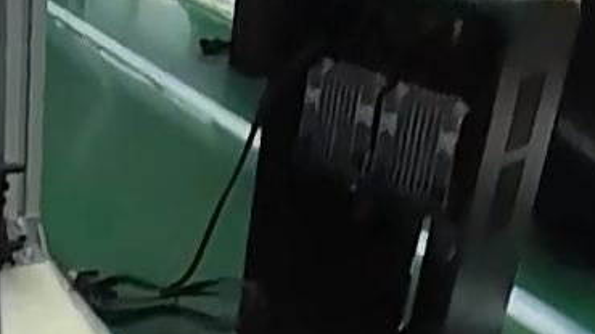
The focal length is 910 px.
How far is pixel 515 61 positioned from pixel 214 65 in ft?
4.505

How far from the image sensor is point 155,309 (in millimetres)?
815

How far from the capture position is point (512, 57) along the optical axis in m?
0.589

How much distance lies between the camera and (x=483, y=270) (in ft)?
2.329

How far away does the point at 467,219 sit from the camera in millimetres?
641

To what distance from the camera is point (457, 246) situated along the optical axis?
65.3cm

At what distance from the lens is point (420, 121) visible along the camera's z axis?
0.669 meters

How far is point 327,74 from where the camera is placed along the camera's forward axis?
69.5 cm

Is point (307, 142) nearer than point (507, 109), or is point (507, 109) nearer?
point (507, 109)

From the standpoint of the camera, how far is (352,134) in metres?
0.693

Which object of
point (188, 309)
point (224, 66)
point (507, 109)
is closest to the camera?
point (507, 109)

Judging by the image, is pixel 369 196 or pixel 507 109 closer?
pixel 507 109

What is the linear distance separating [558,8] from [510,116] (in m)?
0.077

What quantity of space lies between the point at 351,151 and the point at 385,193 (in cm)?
4.1

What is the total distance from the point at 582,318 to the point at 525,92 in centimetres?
55.4

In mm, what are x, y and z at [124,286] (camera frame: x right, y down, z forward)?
(-159, 110, 827)

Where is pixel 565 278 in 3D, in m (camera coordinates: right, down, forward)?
(0.316, 0.132, 1.071)

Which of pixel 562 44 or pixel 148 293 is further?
pixel 148 293

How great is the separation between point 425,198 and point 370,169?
5.0cm

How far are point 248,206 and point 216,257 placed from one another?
2.88 inches

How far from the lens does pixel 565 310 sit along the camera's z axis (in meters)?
1.087

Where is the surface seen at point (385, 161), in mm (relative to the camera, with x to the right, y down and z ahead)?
(66, -4, 687)

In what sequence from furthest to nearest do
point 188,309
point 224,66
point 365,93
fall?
point 224,66 → point 188,309 → point 365,93
